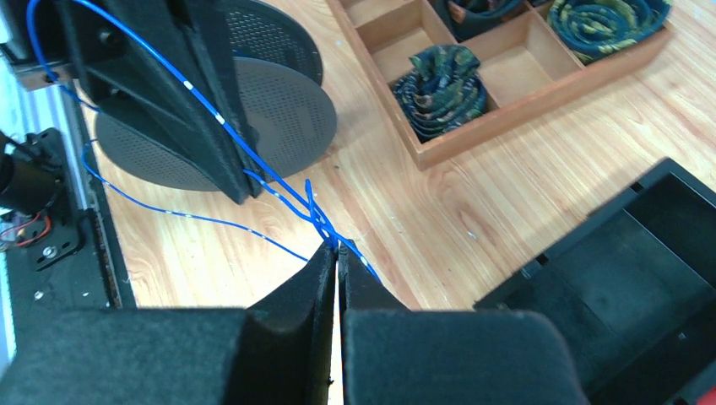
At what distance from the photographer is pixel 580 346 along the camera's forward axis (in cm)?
30.6

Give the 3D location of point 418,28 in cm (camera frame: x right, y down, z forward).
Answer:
(7.8, -21.0, 44.1)

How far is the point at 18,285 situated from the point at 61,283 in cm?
5.9

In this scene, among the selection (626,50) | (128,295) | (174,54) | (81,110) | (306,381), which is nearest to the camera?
(306,381)

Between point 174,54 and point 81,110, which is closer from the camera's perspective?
point 174,54

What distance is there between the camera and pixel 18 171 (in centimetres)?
42.1

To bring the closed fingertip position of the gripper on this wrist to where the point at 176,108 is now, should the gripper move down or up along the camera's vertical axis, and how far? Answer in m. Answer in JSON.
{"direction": "up", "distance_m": 0.057}

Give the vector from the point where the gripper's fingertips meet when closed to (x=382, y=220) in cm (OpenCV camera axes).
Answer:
(3.5, 0.2, 23.0)

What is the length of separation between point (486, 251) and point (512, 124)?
0.439ft

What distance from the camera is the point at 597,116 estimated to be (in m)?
0.367

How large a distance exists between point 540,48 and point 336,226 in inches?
11.28

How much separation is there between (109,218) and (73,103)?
21.0 centimetres

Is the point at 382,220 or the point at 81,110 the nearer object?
the point at 382,220

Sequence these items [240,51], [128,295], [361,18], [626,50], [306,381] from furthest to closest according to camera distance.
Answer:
1. [361,18]
2. [128,295]
3. [626,50]
4. [240,51]
5. [306,381]

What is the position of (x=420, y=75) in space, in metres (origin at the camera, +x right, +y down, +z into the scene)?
(0.065, -0.123, 0.358)

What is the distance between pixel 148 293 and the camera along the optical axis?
0.407 metres

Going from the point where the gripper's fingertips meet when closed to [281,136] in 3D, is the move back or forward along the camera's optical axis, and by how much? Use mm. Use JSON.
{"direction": "forward", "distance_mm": 188}

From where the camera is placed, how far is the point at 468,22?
1.193 ft

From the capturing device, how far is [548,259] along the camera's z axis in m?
0.263

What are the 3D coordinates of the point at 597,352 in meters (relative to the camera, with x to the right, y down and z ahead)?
(0.204, 0.128, 0.302)

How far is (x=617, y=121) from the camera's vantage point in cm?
36.2

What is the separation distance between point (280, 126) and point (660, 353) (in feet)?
1.173

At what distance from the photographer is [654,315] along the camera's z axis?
11.90 inches

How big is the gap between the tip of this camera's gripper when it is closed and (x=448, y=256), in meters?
0.230

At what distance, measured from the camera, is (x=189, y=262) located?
40.8 centimetres

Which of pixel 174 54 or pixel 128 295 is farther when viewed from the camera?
pixel 128 295

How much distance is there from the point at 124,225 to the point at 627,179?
55.4cm
